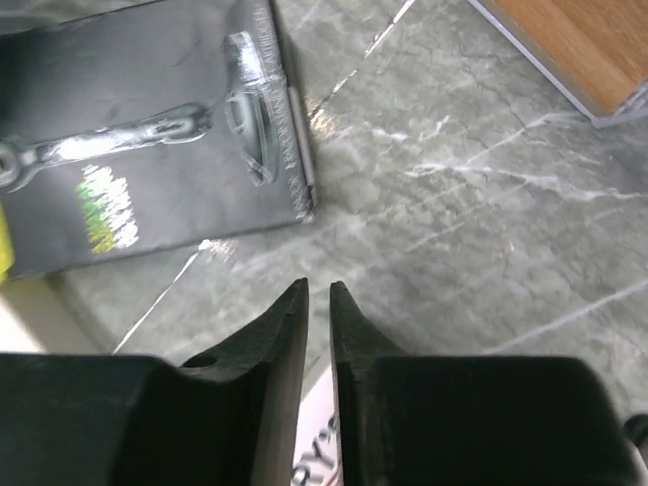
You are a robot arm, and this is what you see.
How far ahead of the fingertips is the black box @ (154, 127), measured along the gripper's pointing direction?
5.6 cm.

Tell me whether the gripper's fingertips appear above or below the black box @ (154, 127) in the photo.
Below.

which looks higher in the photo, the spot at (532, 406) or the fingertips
The fingertips.

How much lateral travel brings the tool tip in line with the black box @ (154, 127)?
6.7 cm to the left.

